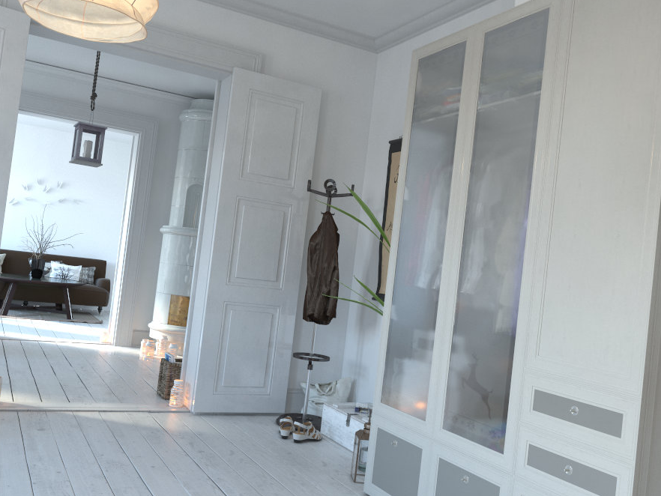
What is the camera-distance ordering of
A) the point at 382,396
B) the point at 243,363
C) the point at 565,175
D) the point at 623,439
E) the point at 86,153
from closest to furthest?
1. the point at 623,439
2. the point at 565,175
3. the point at 243,363
4. the point at 86,153
5. the point at 382,396

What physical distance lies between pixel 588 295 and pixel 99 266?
9.59 metres

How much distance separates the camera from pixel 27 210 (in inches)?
407

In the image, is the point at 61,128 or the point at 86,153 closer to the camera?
the point at 86,153

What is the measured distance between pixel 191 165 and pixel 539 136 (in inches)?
200

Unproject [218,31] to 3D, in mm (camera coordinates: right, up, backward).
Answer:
(-761, 1468, -4499)

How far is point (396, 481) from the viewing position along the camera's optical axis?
2.99m

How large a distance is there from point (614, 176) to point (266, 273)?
9.29ft

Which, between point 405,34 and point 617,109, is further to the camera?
point 405,34

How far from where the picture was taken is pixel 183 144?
23.2ft

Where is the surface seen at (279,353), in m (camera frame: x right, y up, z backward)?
(-0.36, -0.74, -4.66)

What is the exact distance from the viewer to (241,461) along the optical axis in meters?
3.50

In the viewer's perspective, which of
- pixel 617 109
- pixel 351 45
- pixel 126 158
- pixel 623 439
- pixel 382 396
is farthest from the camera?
pixel 126 158

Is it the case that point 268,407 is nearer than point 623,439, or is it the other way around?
point 623,439

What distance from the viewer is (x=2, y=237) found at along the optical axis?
1019 centimetres

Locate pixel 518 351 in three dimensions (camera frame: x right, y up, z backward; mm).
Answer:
(681, -374, -2423)

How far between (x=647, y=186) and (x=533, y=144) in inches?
132

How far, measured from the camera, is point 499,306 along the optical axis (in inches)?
181

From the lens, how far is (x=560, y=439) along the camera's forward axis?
221 cm

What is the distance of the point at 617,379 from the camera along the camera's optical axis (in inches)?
80.5

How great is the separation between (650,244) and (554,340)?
48cm

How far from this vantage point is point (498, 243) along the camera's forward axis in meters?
4.79

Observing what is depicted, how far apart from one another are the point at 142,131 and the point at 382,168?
346cm
